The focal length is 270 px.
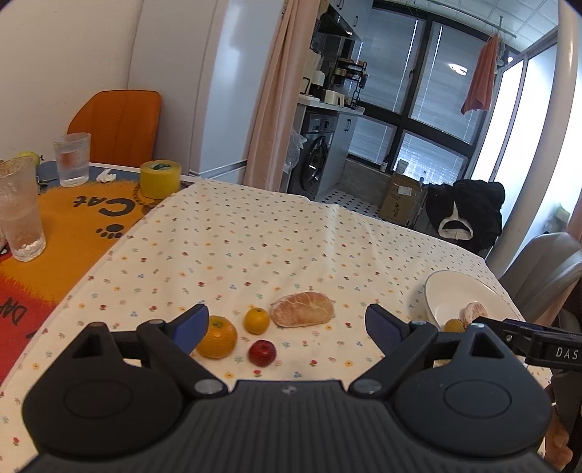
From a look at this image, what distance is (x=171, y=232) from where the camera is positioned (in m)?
0.340

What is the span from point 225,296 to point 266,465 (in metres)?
0.259

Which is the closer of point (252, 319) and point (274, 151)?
point (252, 319)

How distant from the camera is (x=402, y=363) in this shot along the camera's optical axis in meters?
0.068

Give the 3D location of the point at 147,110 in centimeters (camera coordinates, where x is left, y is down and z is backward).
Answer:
(52.6, -49.5, -81.8)

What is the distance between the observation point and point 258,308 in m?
0.259

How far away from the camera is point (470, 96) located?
1532mm

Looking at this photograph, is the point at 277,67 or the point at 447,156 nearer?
the point at 277,67

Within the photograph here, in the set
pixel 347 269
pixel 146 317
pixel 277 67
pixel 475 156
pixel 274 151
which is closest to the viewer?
pixel 146 317

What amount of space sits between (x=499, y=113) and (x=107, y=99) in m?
2.747

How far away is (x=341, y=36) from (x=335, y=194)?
5.270ft

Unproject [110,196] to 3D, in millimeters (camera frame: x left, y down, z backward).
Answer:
(324, -85, -409)

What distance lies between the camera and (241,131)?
1.067 meters

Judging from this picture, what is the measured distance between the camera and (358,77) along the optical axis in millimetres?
2303

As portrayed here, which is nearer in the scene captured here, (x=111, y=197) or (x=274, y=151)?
(x=111, y=197)

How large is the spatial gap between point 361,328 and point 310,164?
67.76 inches

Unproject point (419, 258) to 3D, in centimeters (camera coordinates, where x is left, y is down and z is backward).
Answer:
(-24.3, 2.8, -46.5)

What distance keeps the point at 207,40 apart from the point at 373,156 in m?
2.332

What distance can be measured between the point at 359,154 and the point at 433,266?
255.5 cm

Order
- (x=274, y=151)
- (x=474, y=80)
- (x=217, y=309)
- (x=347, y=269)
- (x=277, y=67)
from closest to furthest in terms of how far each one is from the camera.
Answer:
(x=217, y=309)
(x=347, y=269)
(x=277, y=67)
(x=274, y=151)
(x=474, y=80)

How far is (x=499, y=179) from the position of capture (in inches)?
56.48

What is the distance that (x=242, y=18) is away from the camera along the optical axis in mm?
709

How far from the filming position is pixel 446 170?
2.393 meters
